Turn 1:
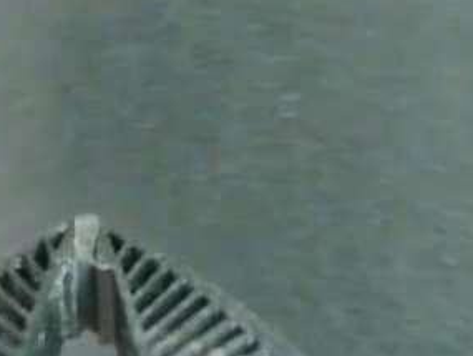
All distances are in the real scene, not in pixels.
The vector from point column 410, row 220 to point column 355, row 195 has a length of 0.01 m.
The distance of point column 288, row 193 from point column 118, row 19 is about 0.05 m.
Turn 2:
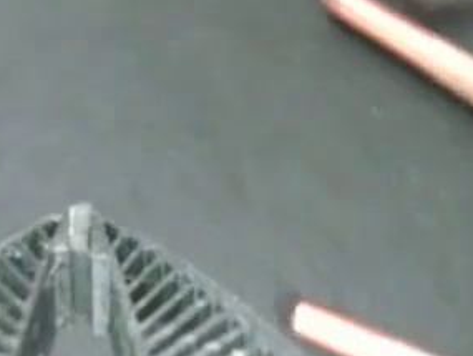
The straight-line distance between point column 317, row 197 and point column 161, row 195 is 0.04 m.
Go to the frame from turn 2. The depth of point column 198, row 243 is 0.21 m.
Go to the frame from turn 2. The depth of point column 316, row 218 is 0.21 m.
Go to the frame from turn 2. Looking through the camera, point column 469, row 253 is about 0.21 m away.
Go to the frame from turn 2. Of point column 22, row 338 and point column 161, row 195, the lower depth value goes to point column 22, row 338.
